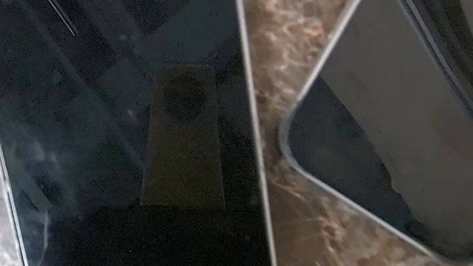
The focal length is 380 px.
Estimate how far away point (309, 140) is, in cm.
10.7
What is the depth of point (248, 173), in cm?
10.5
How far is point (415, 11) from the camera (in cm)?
10.3
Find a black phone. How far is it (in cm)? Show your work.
Location: (132, 198)
Endpoints: (19, 244), (266, 200)
Size in the image = √((266 - 19)² + (244 - 200)²) = 251 px
Physical size ≈ 7.0 cm
Distance = focal length × physical size / size in the image = 380 × 7.0 / 251 = 10.6 cm
